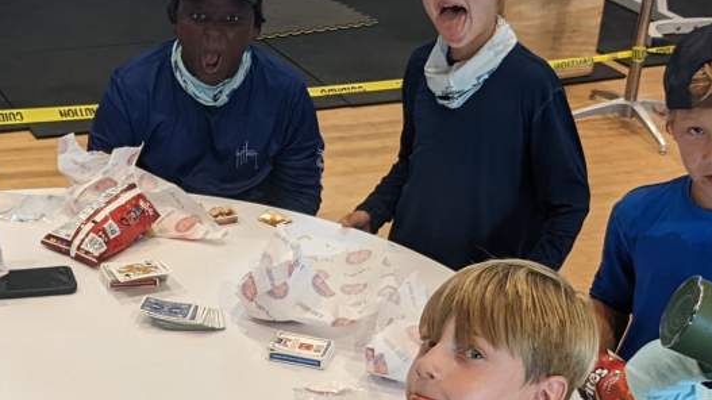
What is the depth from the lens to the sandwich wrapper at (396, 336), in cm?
233.6
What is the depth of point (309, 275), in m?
2.482
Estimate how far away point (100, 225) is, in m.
2.750
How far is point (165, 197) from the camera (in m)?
2.905
